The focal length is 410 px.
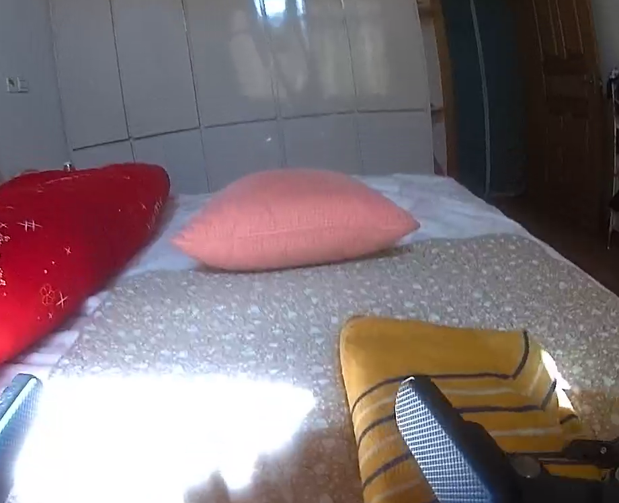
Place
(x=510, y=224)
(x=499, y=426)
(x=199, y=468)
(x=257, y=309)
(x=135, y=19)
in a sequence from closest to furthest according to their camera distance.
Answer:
(x=499, y=426) → (x=199, y=468) → (x=257, y=309) → (x=510, y=224) → (x=135, y=19)

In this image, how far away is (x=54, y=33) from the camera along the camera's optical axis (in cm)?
184.4

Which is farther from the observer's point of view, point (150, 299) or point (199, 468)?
point (150, 299)

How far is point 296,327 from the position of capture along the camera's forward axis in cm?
56.0

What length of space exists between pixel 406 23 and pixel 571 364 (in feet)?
6.845

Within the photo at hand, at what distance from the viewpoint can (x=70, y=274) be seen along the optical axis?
58.1cm

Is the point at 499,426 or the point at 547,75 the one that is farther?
the point at 547,75

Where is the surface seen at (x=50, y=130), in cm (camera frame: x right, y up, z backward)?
(-141.8, 69.7, -191.6)

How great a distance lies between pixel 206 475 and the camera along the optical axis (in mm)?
317

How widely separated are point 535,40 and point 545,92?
1.315 feet

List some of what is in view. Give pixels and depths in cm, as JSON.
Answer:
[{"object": "beige patterned bedspread", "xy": [227, 330], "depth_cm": 55.8}, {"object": "pink cushion", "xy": [294, 219], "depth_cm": 68.7}, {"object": "wooden door", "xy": [556, 74], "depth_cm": 234.6}, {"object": "yellow knit sweater", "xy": [434, 353], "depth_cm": 37.5}]

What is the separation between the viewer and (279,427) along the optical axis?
1.243 ft

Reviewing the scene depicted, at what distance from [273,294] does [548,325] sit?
16.37 inches

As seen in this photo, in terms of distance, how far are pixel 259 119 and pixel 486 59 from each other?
2.026 meters

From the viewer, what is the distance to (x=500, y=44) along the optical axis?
9.187 feet

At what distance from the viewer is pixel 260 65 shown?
2.028 metres

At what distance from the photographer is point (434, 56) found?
254.5 cm

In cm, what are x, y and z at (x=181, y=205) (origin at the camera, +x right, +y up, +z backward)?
(-43.2, 15.8, -135.1)
